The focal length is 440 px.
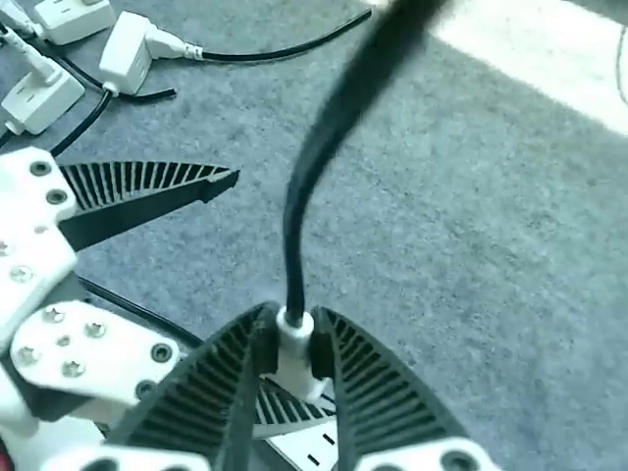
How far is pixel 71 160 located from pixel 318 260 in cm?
18.6

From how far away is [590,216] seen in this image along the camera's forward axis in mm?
254

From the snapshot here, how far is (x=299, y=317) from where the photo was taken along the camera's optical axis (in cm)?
11.8

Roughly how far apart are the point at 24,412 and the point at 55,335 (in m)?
0.019

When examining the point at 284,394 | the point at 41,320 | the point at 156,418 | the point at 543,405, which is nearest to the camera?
the point at 156,418

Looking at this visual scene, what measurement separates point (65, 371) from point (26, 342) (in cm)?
1.1

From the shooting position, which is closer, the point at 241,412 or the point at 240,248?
the point at 241,412

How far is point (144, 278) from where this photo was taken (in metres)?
0.270

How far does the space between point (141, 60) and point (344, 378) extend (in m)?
0.290

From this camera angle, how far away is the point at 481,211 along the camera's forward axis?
0.261m

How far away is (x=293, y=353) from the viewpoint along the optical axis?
0.119 m

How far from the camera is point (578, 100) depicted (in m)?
0.278

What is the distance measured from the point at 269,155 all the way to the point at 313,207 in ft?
0.157

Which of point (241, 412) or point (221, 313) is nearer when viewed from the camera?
point (241, 412)

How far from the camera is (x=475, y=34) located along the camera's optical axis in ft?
0.988

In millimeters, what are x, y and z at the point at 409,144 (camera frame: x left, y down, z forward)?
(-53, -58, 279)

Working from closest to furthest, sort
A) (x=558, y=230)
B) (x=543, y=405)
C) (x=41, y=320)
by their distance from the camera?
(x=41, y=320), (x=543, y=405), (x=558, y=230)

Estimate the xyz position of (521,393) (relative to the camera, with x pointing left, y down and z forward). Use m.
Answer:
(-0.100, 0.081, 0.228)

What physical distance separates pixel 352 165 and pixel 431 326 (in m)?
0.109

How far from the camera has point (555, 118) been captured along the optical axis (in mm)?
276

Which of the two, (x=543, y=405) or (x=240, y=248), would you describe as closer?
(x=543, y=405)

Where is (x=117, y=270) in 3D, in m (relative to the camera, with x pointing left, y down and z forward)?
(0.128, 0.021, 0.273)

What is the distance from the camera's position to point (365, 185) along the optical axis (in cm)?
27.4
